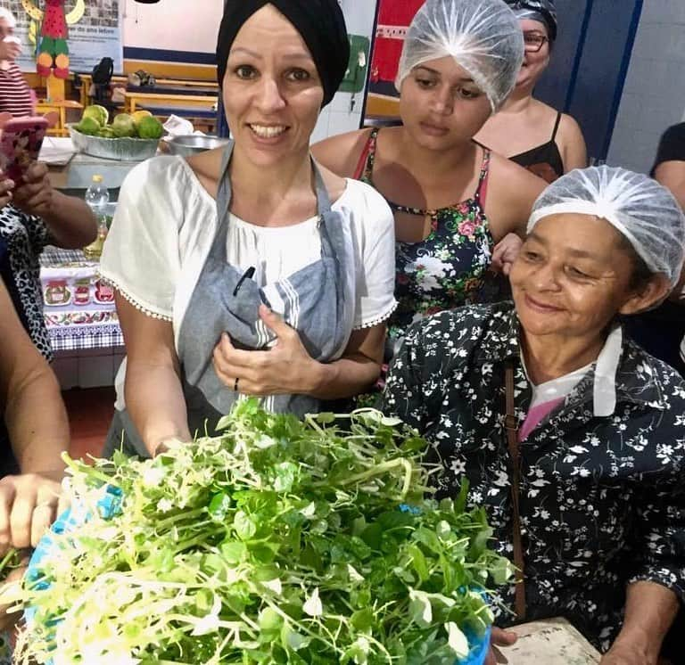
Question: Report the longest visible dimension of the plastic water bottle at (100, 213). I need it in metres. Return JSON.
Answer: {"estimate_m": 0.3}

